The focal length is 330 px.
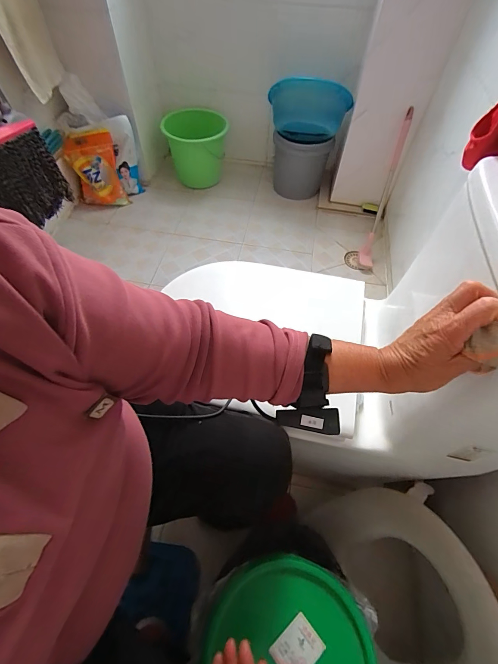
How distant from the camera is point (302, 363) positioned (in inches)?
13.55

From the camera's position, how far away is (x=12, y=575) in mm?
206

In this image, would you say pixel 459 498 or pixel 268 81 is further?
pixel 268 81

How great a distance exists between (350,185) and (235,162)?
63.0 cm

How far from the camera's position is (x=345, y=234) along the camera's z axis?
1472 mm

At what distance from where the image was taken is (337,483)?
854 millimetres

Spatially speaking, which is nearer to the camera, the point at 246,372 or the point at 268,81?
the point at 246,372

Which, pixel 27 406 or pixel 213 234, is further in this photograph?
pixel 213 234

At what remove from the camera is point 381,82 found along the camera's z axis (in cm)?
144.6

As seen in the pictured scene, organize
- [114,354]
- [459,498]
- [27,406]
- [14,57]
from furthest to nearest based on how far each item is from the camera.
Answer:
[14,57]
[459,498]
[114,354]
[27,406]

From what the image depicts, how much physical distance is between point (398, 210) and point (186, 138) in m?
0.970

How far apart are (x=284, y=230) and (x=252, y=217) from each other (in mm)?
164

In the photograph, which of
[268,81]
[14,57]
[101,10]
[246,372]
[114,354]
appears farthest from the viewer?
[268,81]

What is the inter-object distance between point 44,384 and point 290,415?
24.7 cm

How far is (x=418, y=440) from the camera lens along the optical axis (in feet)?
1.682

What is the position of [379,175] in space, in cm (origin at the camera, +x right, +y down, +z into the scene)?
(55.7, -66.8, 140.0)

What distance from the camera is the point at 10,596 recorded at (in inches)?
8.27

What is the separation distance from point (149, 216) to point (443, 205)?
1.234 meters

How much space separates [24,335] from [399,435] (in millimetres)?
533

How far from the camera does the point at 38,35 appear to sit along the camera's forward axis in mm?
1197

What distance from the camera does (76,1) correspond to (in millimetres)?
1194

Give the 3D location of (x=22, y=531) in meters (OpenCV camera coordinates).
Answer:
(-0.145, 0.127, 0.210)

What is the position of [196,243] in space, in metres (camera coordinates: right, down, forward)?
(-0.237, -0.395, 1.476)
